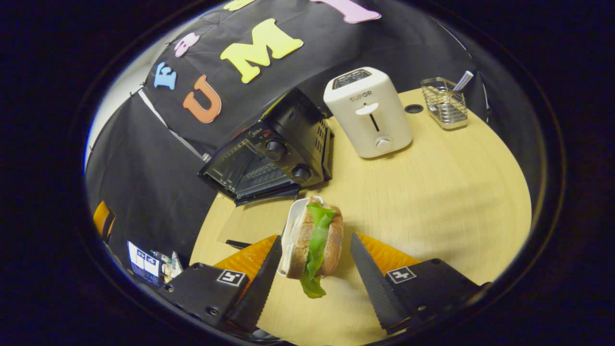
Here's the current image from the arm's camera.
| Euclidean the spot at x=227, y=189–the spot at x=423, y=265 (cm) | 47.8 |
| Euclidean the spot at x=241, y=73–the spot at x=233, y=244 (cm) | 75.3 |
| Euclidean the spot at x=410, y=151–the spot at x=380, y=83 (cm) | 14.3 |
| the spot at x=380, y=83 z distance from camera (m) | 0.161 |
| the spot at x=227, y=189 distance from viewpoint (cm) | 41.7 |
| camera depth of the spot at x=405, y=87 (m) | 0.394 |
